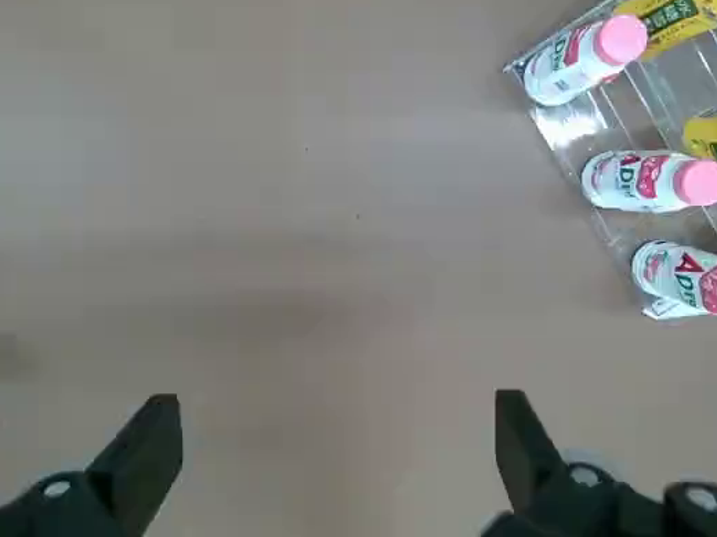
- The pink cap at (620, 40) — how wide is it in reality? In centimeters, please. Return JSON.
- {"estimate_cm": 4.2}
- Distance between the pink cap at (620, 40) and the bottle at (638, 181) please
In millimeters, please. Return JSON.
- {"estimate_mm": 139}
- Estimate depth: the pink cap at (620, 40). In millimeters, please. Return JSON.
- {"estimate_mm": 438}
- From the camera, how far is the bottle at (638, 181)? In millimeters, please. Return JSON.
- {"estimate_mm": 504}
